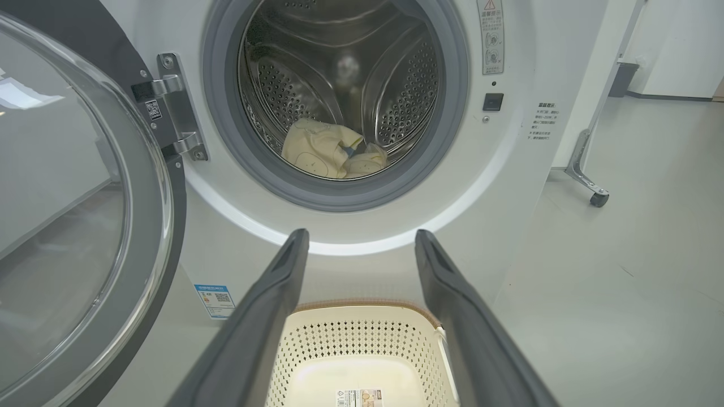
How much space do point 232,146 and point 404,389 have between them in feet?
1.639

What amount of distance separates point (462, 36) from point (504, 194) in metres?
0.220

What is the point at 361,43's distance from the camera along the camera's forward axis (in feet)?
1.914

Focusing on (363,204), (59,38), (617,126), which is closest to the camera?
(59,38)

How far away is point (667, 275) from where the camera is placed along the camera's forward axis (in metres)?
0.705

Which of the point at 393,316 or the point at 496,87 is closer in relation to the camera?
the point at 496,87

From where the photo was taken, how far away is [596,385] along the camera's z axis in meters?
0.486

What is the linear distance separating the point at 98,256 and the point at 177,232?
90 mm

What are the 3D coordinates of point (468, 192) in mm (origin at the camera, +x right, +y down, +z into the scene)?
(161, -7, 412)

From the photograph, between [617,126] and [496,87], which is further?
[617,126]

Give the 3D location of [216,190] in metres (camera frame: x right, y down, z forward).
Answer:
(-0.224, -0.010, 0.429)

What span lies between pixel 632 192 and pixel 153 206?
5.050 ft

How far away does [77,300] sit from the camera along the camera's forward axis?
9.72 inches

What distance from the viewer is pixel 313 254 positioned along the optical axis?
18.62 inches

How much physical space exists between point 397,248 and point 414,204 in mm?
81

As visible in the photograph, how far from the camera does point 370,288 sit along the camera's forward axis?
20.38 inches

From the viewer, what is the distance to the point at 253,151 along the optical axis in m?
0.399

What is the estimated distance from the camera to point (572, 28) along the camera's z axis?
11.18 inches

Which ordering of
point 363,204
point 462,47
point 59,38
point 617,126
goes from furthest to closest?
point 617,126
point 363,204
point 462,47
point 59,38

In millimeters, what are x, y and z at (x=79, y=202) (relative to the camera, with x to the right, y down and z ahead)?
(-254, 5, 240)

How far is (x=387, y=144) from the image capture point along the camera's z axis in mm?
662

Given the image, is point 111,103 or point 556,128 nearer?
point 111,103

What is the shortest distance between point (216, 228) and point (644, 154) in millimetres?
2007
